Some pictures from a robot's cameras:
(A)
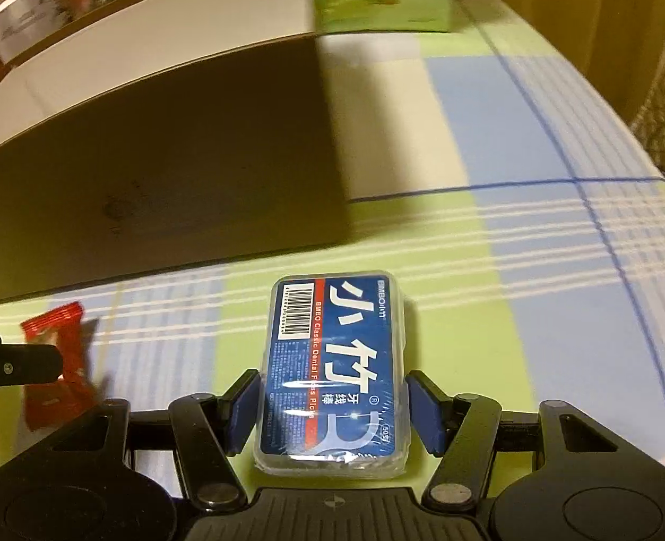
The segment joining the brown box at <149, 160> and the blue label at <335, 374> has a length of 117 millimeters.
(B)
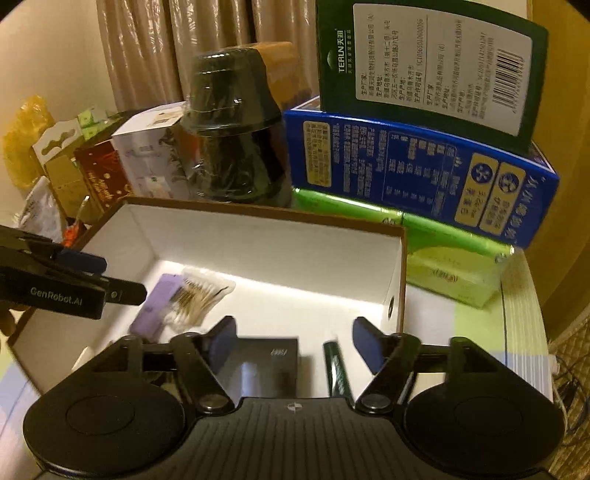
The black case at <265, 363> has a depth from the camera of 221 millimeters.
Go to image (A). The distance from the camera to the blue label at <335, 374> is 124 millimeters.
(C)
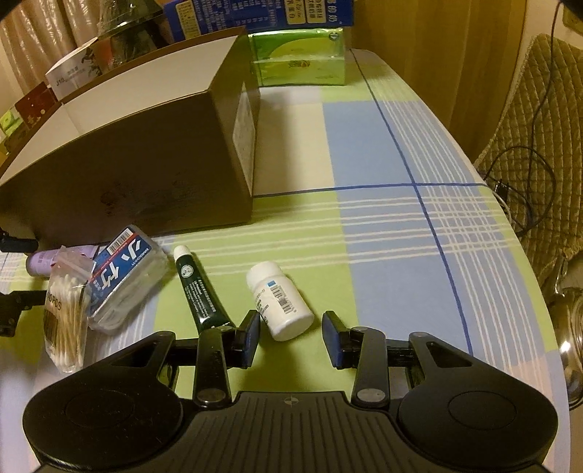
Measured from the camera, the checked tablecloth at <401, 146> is 261 millimeters away.
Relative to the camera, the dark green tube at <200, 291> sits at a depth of 182 millimeters.
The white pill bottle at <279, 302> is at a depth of 144 millimeters.
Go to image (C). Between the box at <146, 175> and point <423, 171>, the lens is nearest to the box at <146, 175>.
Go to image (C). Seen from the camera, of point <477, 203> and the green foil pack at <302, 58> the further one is the green foil pack at <302, 58>.
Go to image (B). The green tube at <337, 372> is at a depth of 242 millimeters.
